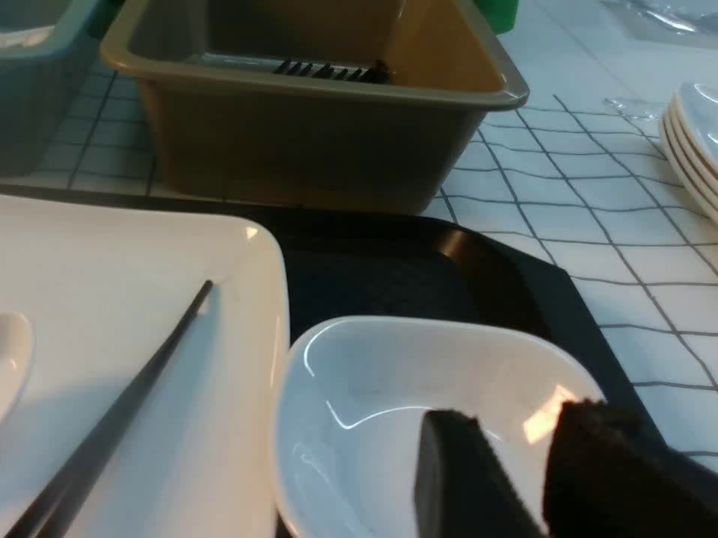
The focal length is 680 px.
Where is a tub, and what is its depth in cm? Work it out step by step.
Pixel: (312, 150)
Edges: (145, 107), (516, 107)
Apparent span = 516 - 145 = 371 px
True span ≈ 20.0 cm
Distance from the camera = focal length * true span / apparent span = 680 * 20.0 / 371 = 36.7 cm
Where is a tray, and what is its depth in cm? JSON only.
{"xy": [372, 277], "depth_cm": 37.7}
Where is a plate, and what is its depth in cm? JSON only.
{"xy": [35, 299], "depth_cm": 33.8}
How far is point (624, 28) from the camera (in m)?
0.824
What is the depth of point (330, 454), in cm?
28.0
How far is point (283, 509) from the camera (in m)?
0.229
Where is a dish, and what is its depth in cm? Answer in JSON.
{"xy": [372, 389], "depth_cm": 29.9}
